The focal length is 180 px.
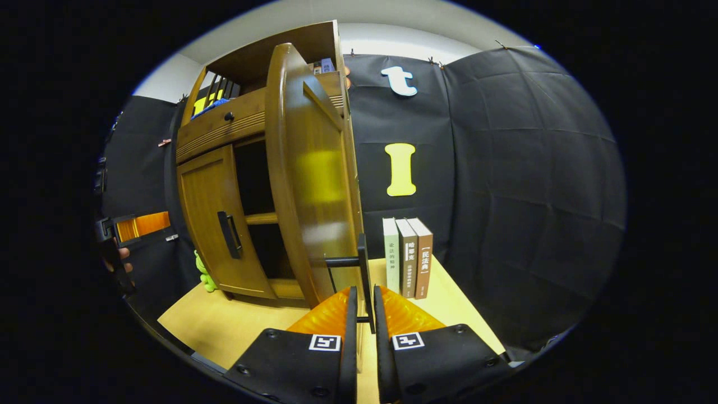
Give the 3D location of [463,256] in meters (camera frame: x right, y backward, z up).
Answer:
(0.458, -0.679, -0.251)

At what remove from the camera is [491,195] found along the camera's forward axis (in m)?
0.527

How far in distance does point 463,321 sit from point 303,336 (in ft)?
0.730

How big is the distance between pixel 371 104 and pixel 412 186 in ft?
1.286

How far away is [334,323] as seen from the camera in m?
0.074

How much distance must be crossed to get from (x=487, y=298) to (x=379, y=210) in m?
0.636

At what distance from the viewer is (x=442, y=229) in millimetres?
752

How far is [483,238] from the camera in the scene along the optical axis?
576 mm

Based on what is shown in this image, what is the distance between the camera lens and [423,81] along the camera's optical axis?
1.835ft

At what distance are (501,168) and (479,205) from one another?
0.189 meters

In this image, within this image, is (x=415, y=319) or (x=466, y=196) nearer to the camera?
(x=415, y=319)

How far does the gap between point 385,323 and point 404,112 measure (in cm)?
72.0

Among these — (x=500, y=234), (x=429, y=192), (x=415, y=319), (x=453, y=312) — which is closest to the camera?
(x=415, y=319)

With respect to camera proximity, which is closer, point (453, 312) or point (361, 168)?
point (453, 312)

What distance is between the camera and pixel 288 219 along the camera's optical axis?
91 mm

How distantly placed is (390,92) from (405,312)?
749 mm

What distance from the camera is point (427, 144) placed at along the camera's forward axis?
63.9 centimetres

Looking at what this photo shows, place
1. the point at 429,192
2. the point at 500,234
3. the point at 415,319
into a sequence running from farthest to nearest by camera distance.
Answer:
the point at 429,192
the point at 500,234
the point at 415,319

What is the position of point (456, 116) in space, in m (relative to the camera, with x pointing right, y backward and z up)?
(0.409, -0.596, 0.434)

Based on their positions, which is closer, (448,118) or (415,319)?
(415,319)

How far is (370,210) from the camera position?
0.666 meters

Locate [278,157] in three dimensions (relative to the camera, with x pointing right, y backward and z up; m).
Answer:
(-0.041, -0.081, 0.028)

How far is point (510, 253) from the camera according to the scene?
0.442 m
